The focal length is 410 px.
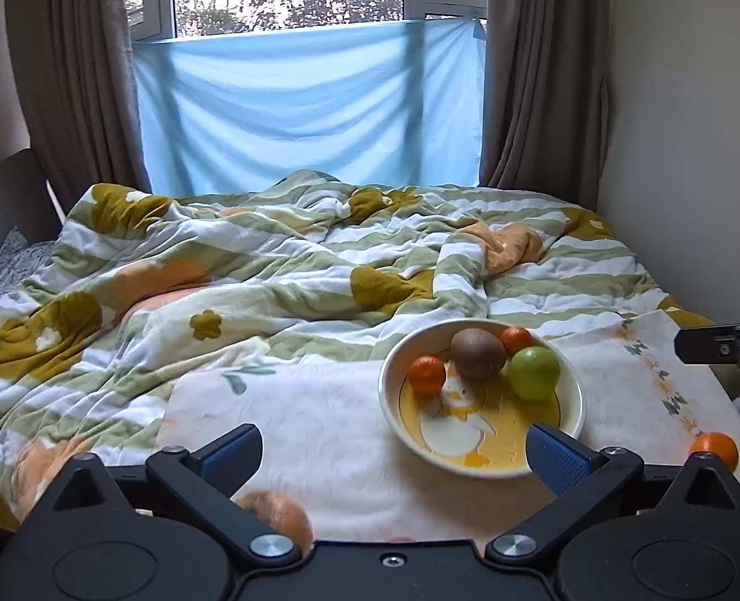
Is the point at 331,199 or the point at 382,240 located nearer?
the point at 382,240

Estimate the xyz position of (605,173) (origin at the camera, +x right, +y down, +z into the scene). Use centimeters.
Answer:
(82.2, -46.7, 123.9)

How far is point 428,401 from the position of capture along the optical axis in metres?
0.38

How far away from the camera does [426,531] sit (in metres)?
0.28

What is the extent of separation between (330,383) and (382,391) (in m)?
0.08

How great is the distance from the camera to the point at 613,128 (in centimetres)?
114.3

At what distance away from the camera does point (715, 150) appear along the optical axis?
2.318 feet

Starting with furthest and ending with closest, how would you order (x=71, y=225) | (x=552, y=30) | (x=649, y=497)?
(x=552, y=30) → (x=71, y=225) → (x=649, y=497)

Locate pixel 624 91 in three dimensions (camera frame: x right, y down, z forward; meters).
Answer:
(0.811, -0.707, 1.030)

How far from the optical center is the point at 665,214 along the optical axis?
3.139 ft

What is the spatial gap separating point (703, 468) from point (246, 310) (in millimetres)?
768

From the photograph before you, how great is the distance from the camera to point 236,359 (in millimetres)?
708

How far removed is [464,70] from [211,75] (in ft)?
3.00

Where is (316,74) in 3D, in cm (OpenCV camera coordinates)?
(-19.9, -80.6, 130.5)

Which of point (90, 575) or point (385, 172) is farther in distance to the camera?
point (385, 172)

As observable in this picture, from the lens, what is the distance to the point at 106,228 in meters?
0.92

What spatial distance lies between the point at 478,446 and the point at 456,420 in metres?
0.03

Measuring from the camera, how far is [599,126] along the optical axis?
1.18 m

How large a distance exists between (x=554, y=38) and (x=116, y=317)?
1.53 metres

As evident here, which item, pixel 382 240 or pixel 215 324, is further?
pixel 382 240

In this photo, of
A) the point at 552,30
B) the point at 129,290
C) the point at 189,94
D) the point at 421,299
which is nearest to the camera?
the point at 421,299

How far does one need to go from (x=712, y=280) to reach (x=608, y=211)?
1.763 ft

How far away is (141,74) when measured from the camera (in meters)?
1.19
